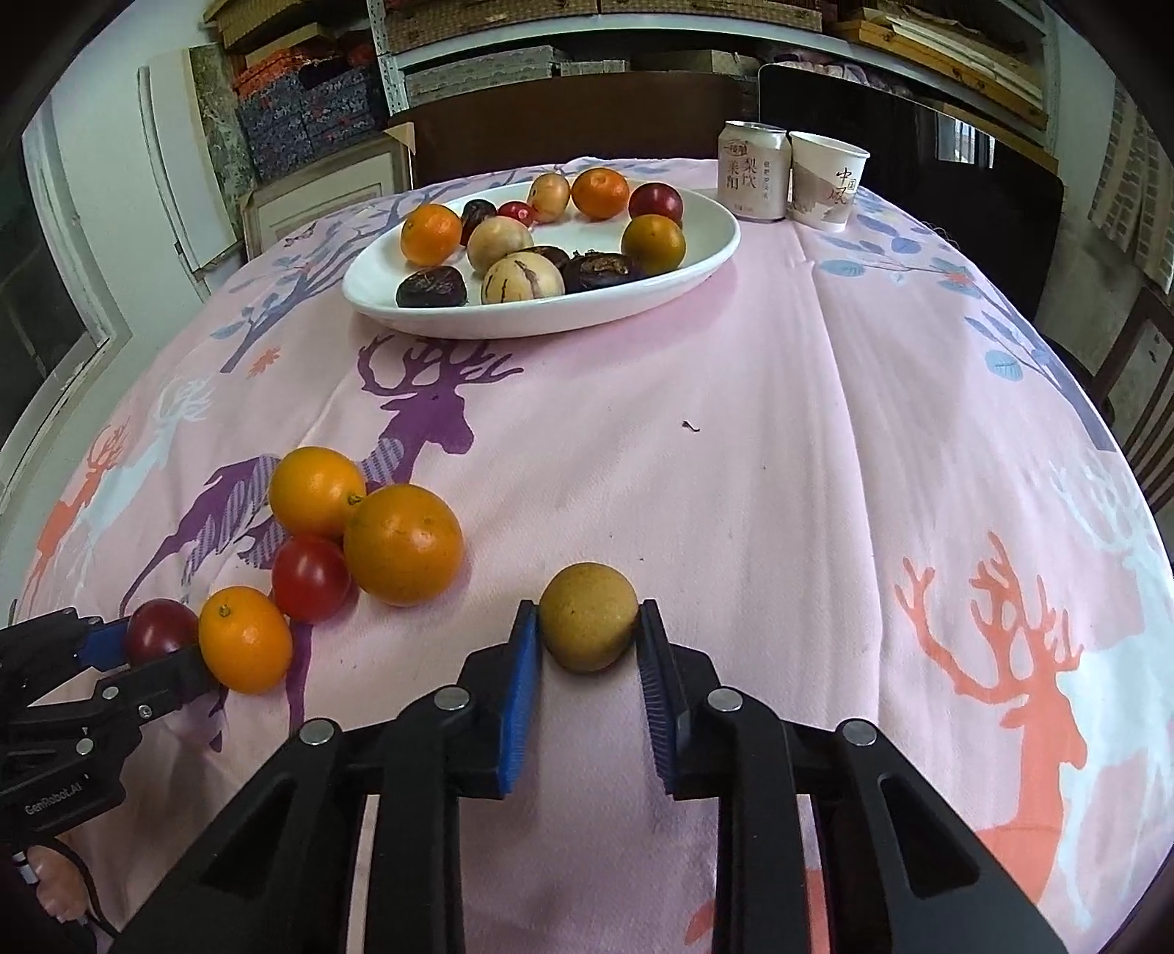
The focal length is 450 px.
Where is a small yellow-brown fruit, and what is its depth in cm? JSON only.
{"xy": [587, 616], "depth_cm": 11.2}
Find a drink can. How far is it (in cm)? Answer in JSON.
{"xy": [749, 169], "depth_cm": 28.3}
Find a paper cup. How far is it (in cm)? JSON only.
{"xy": [825, 180], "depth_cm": 26.6}
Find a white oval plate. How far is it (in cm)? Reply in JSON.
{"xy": [704, 267], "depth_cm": 19.0}
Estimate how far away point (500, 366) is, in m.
0.21
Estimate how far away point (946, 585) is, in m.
0.12
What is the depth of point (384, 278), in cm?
26.3
